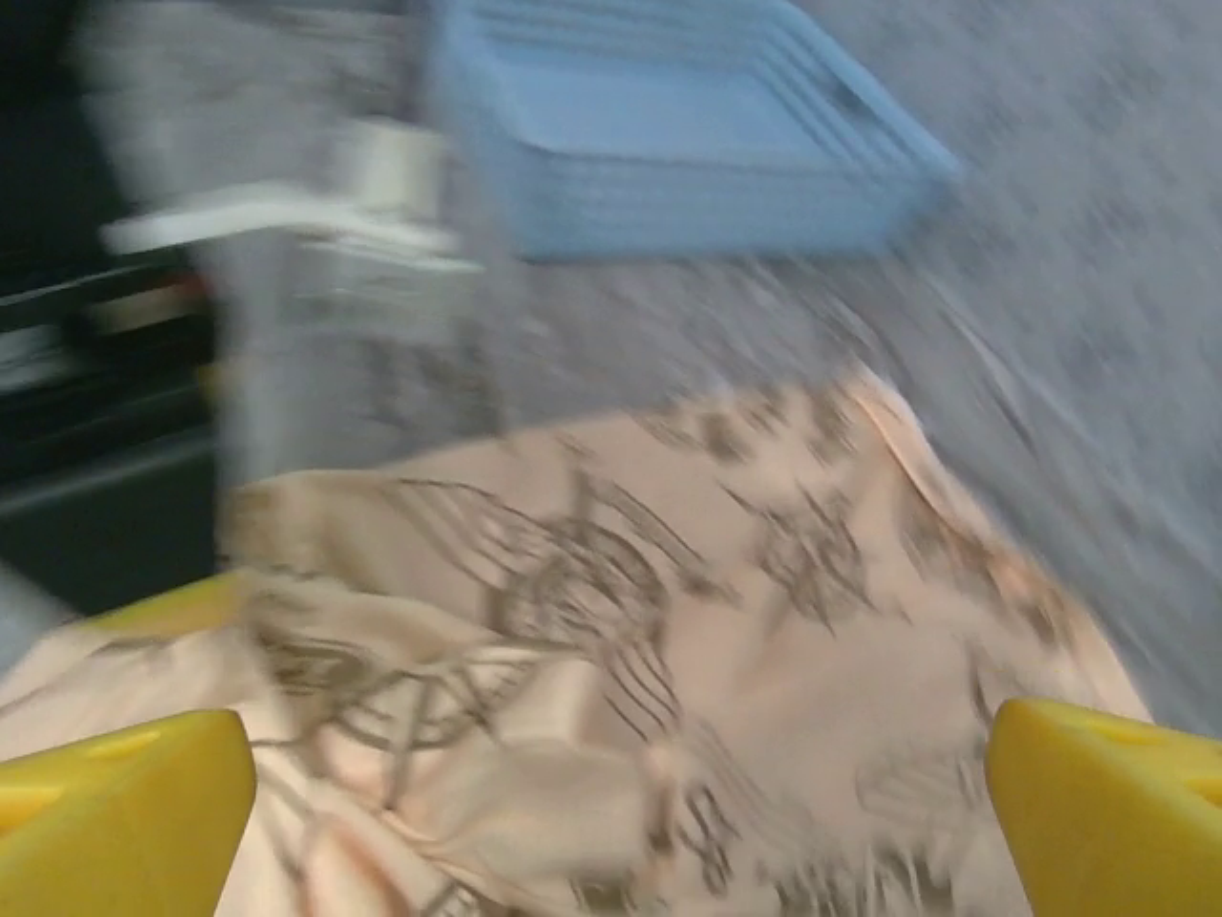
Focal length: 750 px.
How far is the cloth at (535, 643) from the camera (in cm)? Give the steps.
Actual span ~ 48.3 cm
Edge pixels: (44, 643), (1106, 643)
Span in pixels = 1106 - 44 = 1062 px
Depth = focal length * actual span / span in pixels = 750 * 48.3 / 1062 = 34.1 cm
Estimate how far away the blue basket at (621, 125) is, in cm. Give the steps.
Actual span ~ 35.2 cm
Edge pixels: (451, 129), (925, 129)
Span in pixels = 925 - 451 = 474 px
Depth = focal length * actual span / span in pixels = 750 * 35.2 / 474 = 55.7 cm
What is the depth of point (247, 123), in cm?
45.9
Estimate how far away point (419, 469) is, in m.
0.342
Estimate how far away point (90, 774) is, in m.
0.074
